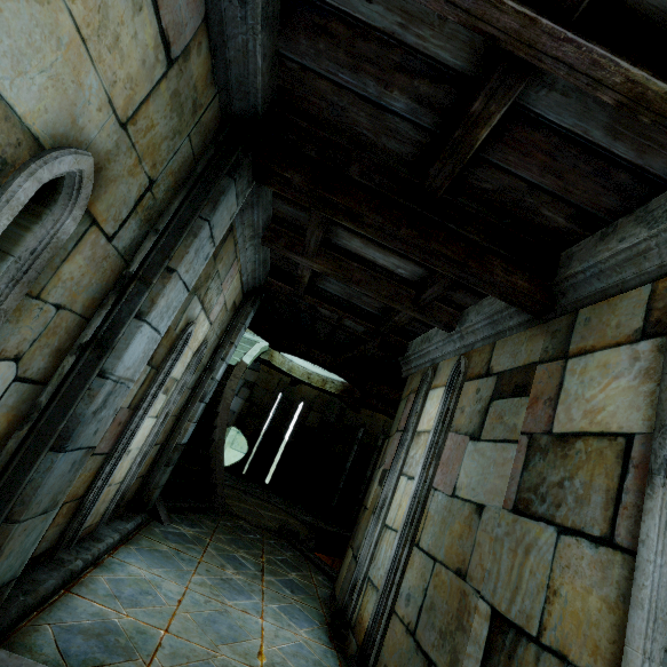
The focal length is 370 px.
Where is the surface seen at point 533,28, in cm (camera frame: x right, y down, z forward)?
(96, -146, 177)

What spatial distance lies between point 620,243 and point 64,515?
505 cm

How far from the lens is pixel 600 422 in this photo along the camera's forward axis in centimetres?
241

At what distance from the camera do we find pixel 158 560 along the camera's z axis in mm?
4492

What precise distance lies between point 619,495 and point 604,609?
576 millimetres

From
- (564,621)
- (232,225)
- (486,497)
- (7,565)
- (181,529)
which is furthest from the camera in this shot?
(181,529)

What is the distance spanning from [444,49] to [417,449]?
4.23m

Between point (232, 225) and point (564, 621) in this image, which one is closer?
point (564, 621)

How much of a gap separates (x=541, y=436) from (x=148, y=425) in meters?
4.13

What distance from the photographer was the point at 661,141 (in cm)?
225

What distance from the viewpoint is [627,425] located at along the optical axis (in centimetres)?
222

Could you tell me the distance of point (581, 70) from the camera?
6.06 feet

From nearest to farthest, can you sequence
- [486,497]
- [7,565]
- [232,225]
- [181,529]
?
[7,565] < [486,497] < [232,225] < [181,529]

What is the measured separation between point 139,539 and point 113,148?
496 cm

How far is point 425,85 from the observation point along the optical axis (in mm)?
2509

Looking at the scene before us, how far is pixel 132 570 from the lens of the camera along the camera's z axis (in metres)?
4.00

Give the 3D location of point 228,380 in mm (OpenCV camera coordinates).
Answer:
(-2881, 1282, 9948)

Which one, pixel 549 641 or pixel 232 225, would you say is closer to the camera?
pixel 549 641

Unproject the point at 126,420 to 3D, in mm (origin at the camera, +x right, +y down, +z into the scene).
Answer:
(-2060, 864, 3609)

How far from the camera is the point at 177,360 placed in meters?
4.19

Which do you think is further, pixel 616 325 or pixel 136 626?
pixel 136 626

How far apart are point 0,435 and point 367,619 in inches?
160

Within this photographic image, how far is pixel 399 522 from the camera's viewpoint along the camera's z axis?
442cm
